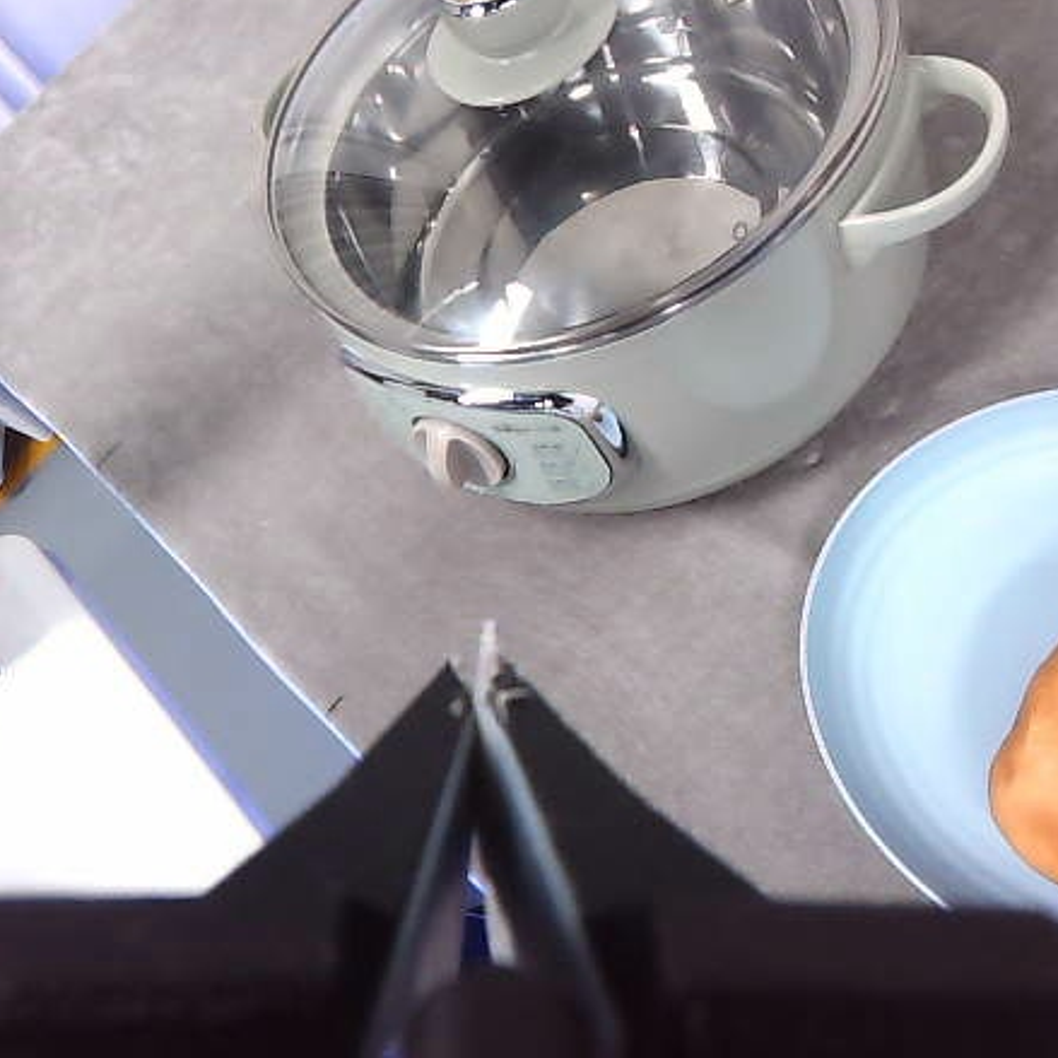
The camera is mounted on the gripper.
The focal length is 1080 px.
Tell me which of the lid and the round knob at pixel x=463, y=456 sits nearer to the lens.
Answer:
round knob
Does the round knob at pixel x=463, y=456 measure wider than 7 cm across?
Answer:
no
